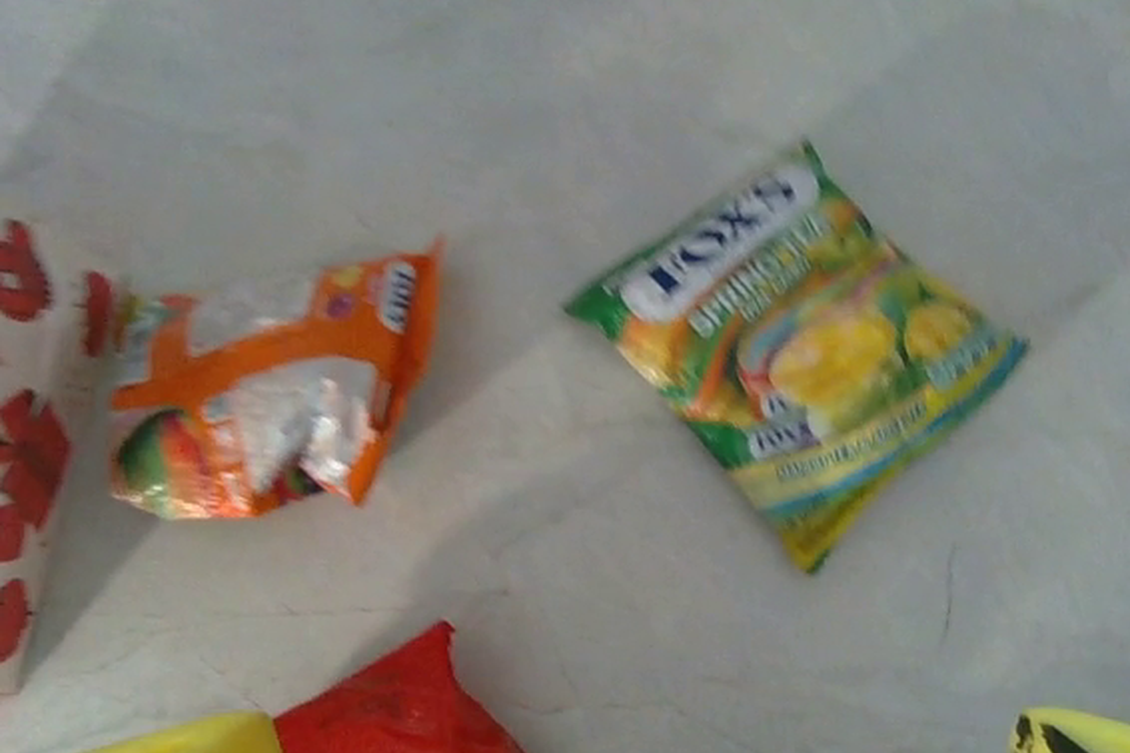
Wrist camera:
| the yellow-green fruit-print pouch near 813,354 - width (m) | 0.14 |
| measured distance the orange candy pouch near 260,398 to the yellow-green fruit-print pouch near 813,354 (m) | 0.22 |
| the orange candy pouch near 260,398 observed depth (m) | 0.31 |
